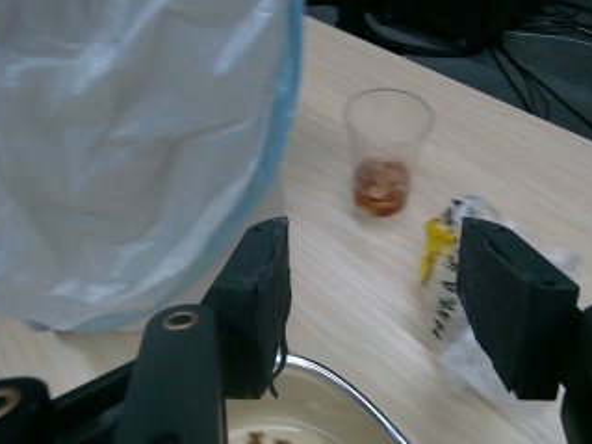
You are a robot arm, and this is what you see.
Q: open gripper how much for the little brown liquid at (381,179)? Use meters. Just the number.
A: 0.045
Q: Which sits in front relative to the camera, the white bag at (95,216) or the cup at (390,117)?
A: white bag
